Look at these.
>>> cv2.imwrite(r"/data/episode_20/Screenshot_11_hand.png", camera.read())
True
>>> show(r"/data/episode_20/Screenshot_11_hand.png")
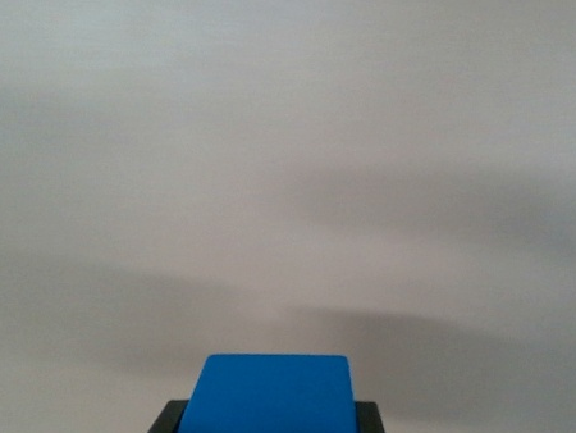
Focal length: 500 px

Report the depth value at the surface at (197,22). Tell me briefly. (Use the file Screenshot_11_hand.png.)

Roughly 23.5cm.

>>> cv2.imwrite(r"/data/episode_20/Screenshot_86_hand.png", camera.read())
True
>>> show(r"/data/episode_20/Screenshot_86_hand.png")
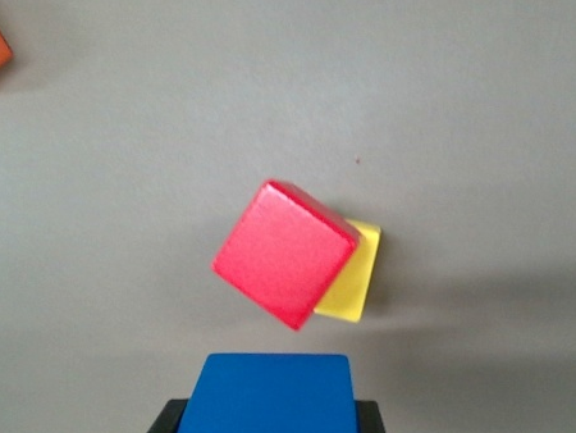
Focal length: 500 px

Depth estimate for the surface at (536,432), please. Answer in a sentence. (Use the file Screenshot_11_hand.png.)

Its depth is about 25.9cm.

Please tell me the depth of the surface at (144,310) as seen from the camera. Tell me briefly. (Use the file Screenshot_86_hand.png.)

33.6cm from the camera.

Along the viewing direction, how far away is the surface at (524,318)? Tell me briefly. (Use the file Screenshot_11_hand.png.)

About 24.6cm.

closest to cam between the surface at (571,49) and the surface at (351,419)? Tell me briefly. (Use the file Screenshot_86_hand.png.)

The surface at (351,419), I think.

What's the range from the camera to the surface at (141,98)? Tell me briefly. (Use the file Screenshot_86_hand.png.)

Looks like 32.9cm.

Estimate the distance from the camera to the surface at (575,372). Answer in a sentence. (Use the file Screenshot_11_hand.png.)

I'd say 24.9cm.

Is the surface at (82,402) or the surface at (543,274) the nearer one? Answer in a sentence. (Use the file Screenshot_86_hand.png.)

The surface at (543,274) is nearer.

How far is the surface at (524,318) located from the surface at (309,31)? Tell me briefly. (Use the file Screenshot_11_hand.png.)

Estimated: 17.7cm.

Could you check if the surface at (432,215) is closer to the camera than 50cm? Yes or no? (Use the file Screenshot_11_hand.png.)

yes

